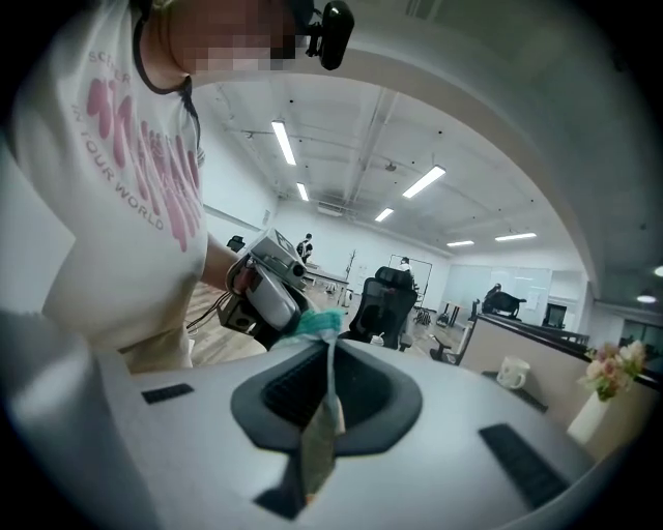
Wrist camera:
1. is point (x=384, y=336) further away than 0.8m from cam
Yep
